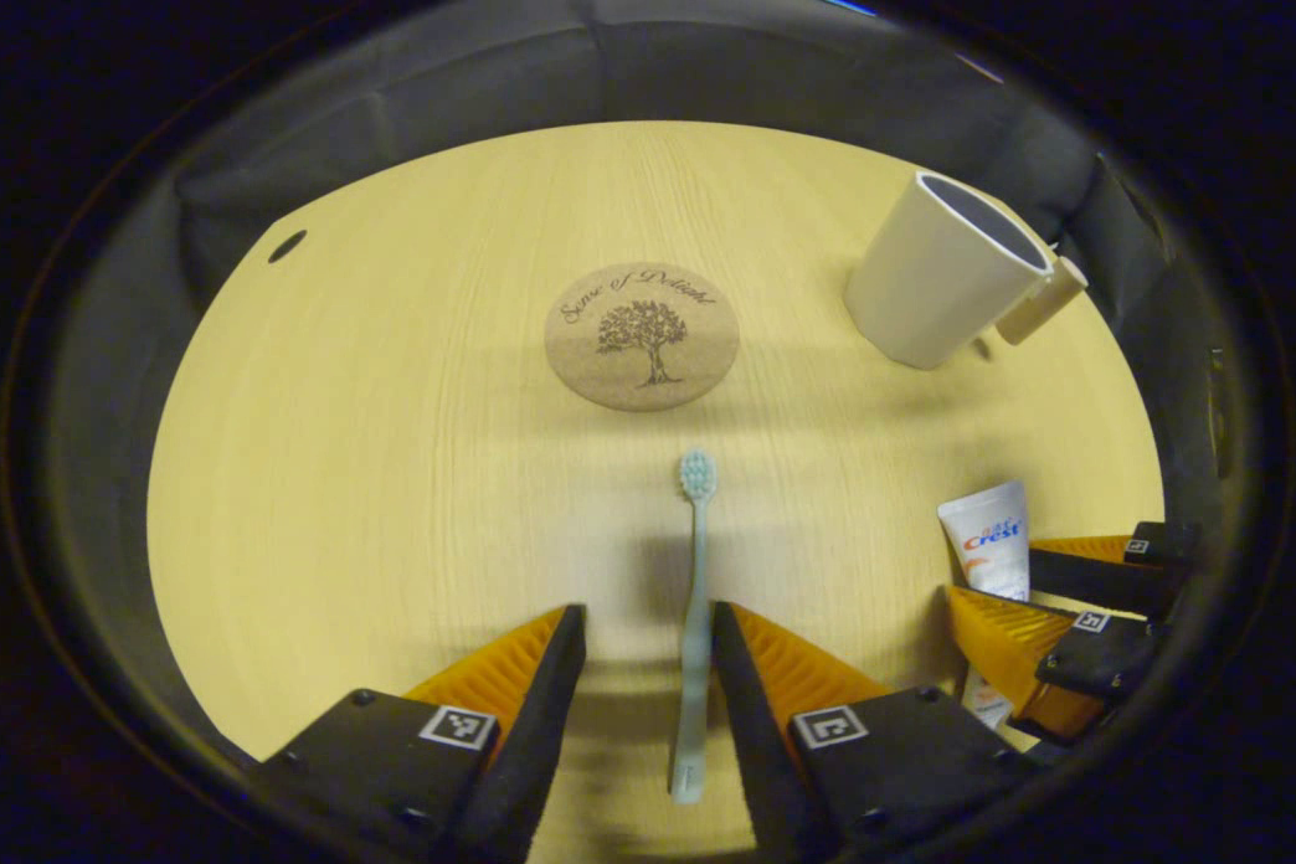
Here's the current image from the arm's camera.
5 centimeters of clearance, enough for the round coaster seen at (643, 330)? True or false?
False.
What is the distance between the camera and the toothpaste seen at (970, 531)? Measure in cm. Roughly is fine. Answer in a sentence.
The picture puts the toothpaste seen at (970, 531) at a depth of 14 centimeters.
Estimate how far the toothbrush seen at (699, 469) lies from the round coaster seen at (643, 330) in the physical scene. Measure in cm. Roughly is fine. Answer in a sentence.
The direct distance between the round coaster seen at (643, 330) and the toothbrush seen at (699, 469) works out to 8 centimeters.
